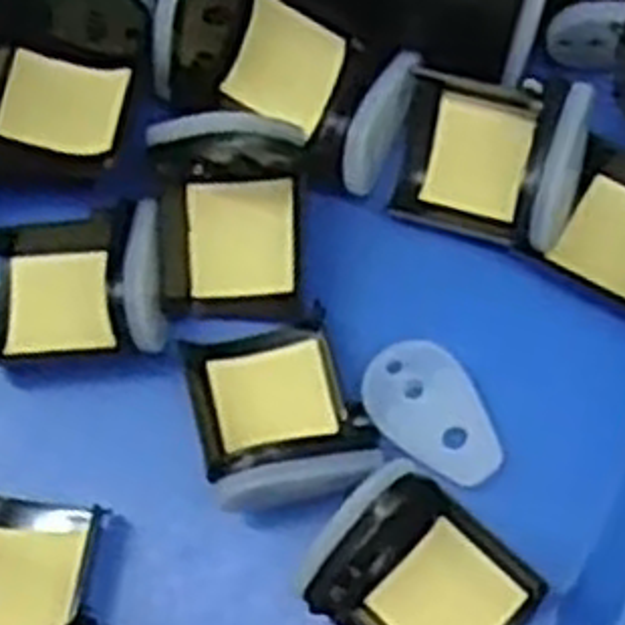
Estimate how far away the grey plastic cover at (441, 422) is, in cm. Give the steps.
Edges: (384, 348), (484, 483)
Real span: about 3.6 cm
Span in pixels = sqrt((484 - 384)^2 + (483 - 348)^2) = 168 px
Focal length: about 1310 px
Distance from the camera = focal length * real span / span in pixels = 1310 * 3.6 / 168 = 28.1 cm
